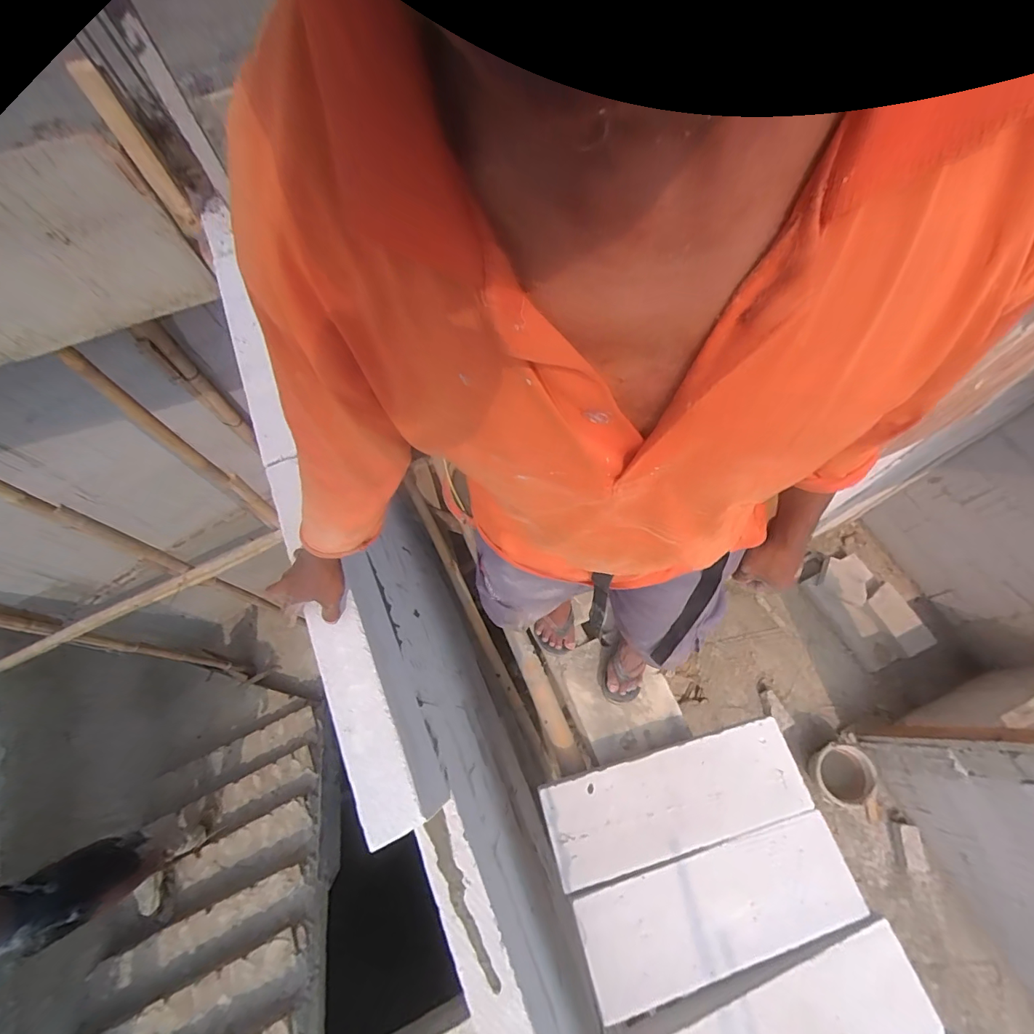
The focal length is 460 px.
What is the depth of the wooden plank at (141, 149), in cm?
102.4
